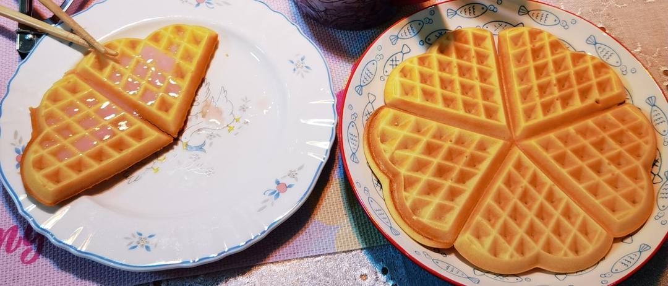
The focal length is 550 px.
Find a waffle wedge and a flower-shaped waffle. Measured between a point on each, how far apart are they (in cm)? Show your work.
Waffle wedge: at (529, 225), depth ≈ 36.8 cm
Flower-shaped waffle: at (511, 151), depth ≈ 40.2 cm
Gap in the image plane ≈ 4.9 cm
Depth gap = 40.2 - 36.8 = 3.4 cm
Straight-line distance = √(gap in the image plane² + depth gap²) = √(4.9² + 3.4²) = 6.0 cm
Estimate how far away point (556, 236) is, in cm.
36.4
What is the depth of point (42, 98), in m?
0.403
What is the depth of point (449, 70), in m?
0.427
